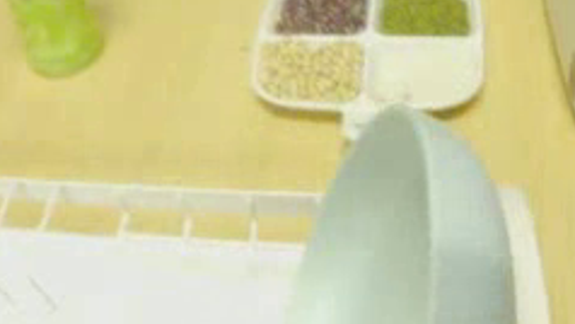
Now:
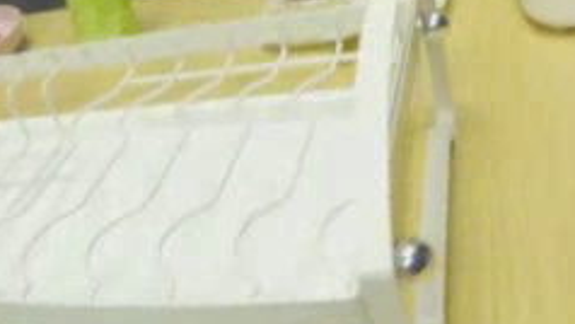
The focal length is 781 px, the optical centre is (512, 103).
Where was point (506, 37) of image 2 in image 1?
[550, 139]
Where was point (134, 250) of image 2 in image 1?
out of view
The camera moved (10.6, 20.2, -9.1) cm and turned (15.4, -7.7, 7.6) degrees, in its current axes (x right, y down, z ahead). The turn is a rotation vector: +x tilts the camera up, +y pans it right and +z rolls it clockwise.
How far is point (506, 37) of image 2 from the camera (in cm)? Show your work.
In image 1: (550, 139)
Lens distortion: too large to triangulate
Depth by eye ≈ 57.4 cm
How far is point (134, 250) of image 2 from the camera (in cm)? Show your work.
In image 1: out of view, so can't triangulate
Depth by eye ≈ 34.4 cm
